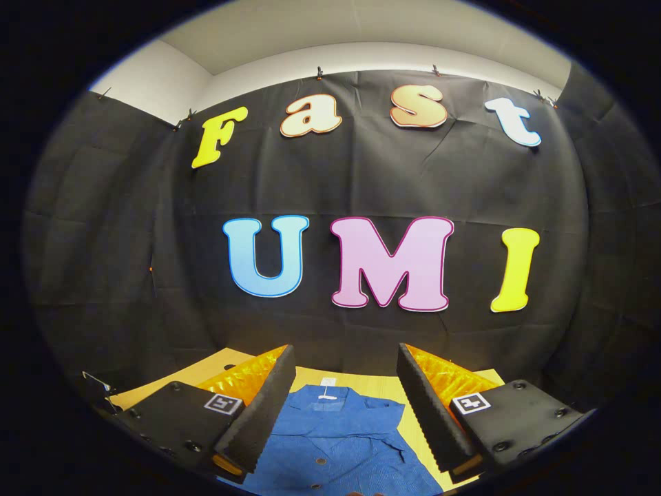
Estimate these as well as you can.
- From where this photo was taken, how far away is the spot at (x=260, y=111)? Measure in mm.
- The camera is 673mm from the spot at (x=260, y=111).
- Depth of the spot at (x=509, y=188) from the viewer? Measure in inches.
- That's 19in.
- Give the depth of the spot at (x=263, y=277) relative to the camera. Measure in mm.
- The depth is 709mm.
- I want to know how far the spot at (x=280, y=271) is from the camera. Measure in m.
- Approximately 0.69m.
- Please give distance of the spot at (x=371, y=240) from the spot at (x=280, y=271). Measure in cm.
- Looks like 31cm.
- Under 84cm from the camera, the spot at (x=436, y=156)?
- Yes.
